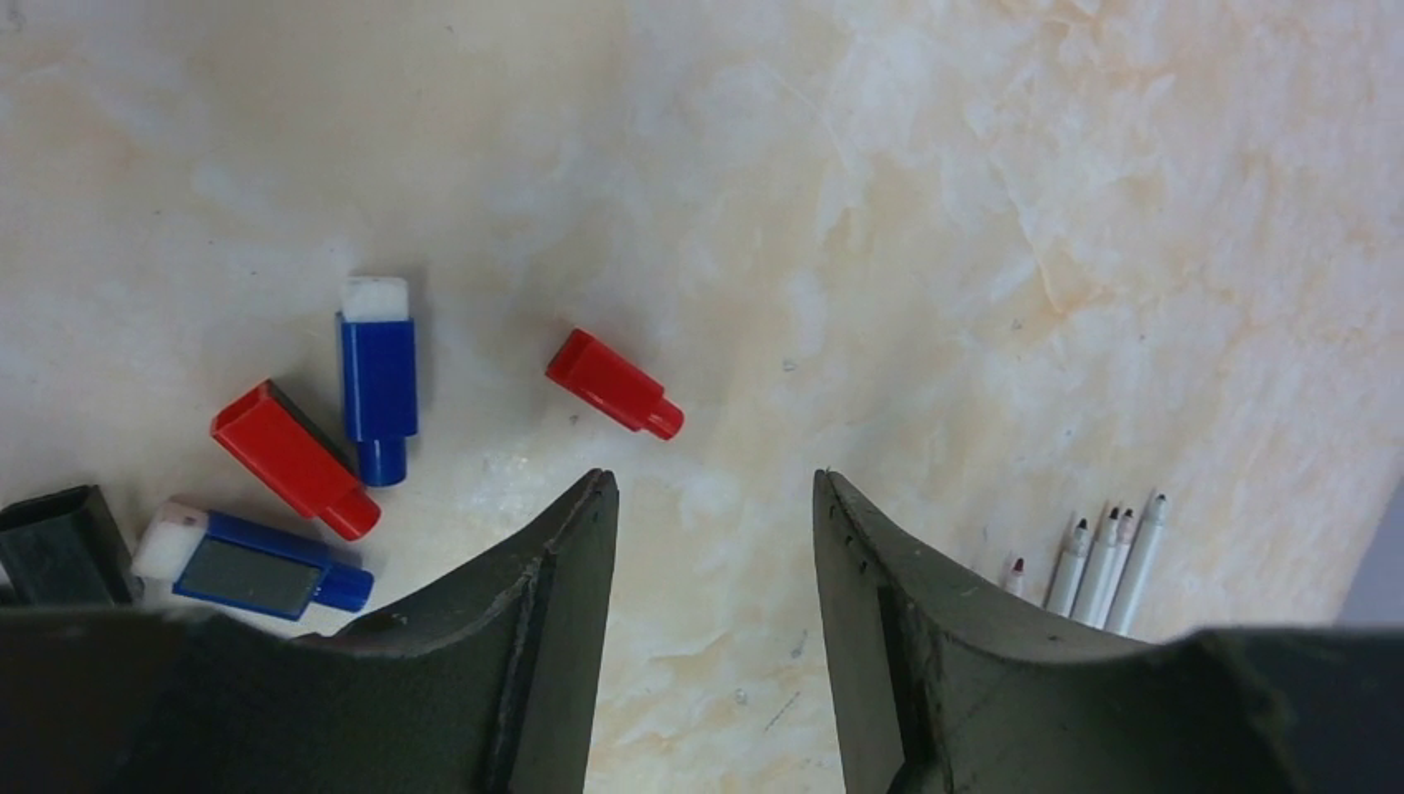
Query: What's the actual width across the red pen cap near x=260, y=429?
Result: Approx. 13 mm.
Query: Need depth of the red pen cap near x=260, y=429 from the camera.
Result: Approx. 126 mm.
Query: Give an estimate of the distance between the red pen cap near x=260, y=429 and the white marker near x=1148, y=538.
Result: Approx. 367 mm.
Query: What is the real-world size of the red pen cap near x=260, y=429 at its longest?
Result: Approx. 34 mm.
